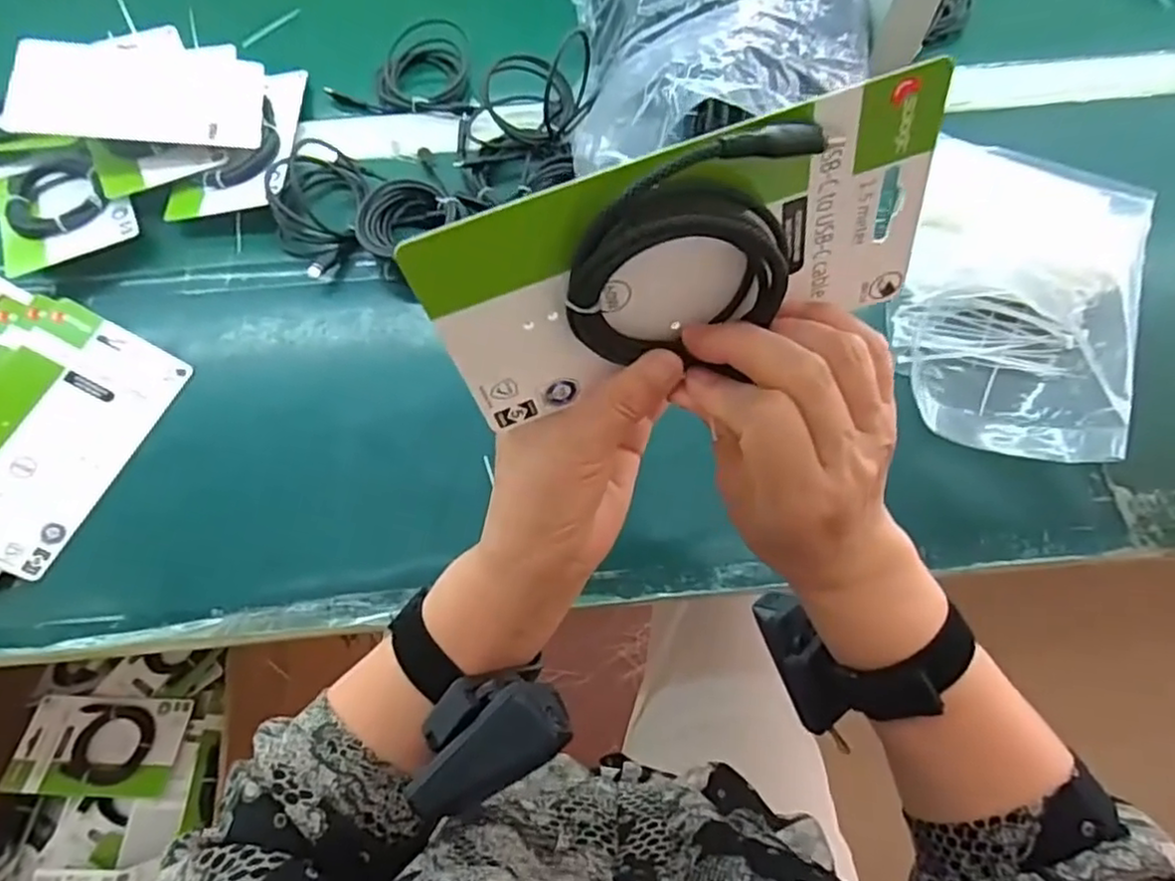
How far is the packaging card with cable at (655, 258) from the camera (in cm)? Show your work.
Edge pixels: (404, 279), (949, 94)
Actual span ≈ 20.4 cm
Span in pixels = √((949 − 404)² + (279 − 94)²) = 576 px
Focal length ≈ 680 px
Depth = focal length × actual span / span in pixels = 680 × 20.4 / 576 = 24.1 cm
